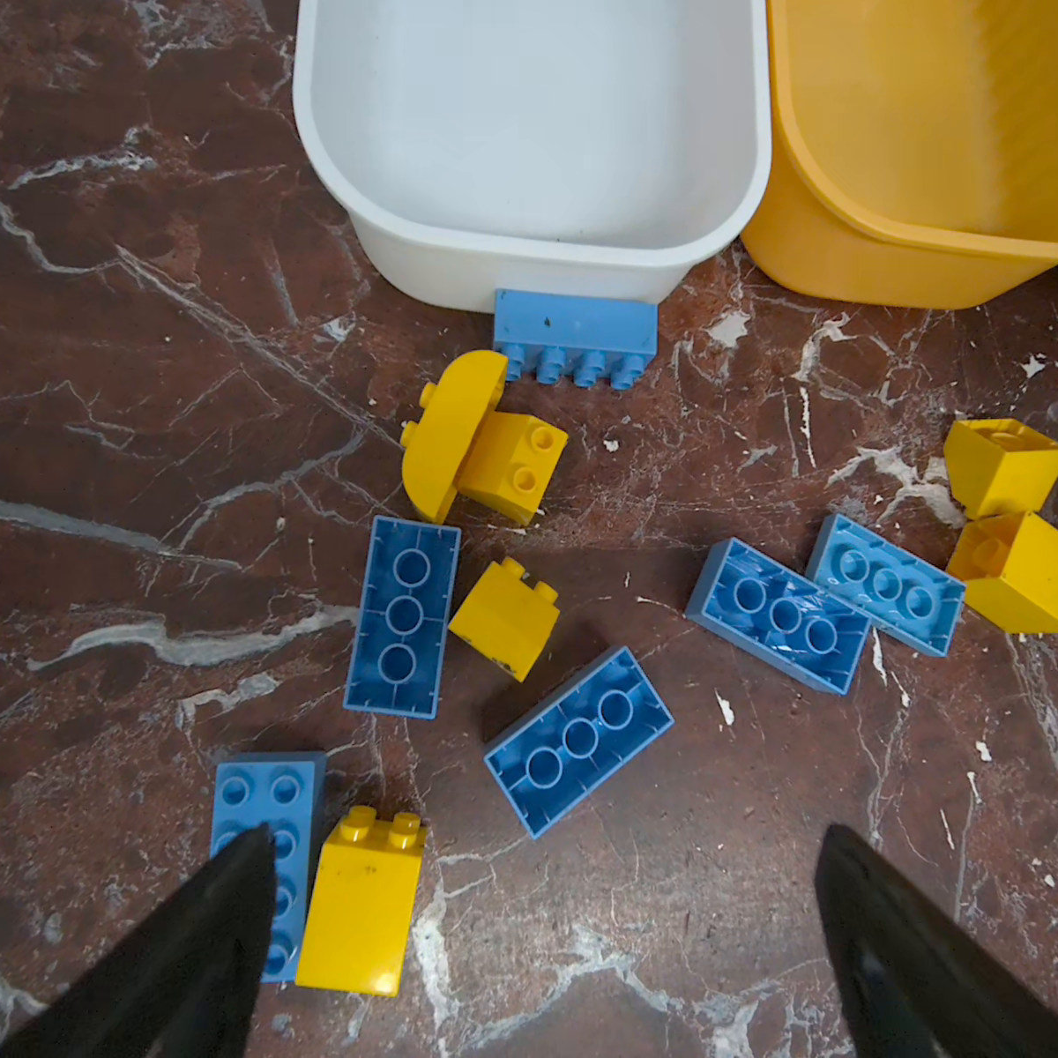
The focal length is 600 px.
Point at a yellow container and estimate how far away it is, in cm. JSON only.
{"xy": [967, 156], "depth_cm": 30.1}
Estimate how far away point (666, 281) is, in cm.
22.6
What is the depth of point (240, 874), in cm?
8.4
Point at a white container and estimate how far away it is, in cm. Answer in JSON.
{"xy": [539, 145], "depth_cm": 27.1}
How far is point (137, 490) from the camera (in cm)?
22.8
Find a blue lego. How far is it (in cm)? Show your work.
Pixel: (585, 733)
Endpoints: (506, 797), (649, 681)
Apparent span = sqrt((649 - 506)^2 + (797 - 681)^2) = 184 px
Real span ≈ 6.7 cm
Depth = focal length * real span / apparent span = 600 * 6.7 / 184 = 21.8 cm
